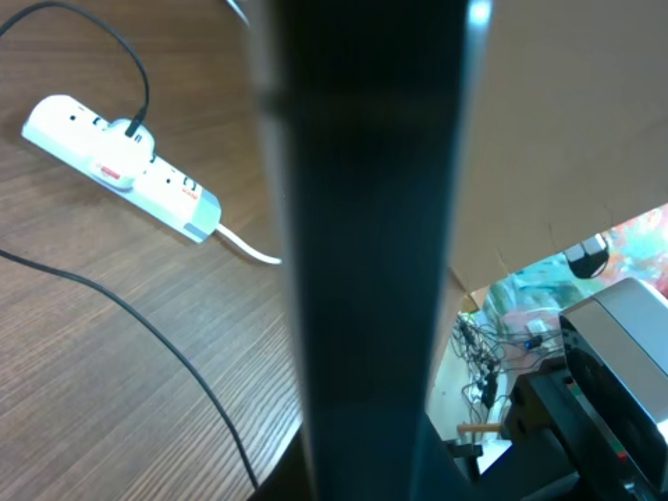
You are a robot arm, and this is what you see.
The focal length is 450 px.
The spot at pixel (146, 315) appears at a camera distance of 47.2 cm.
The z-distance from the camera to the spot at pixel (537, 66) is 71.9 cm.
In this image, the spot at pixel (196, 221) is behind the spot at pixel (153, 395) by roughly 9.2 cm.
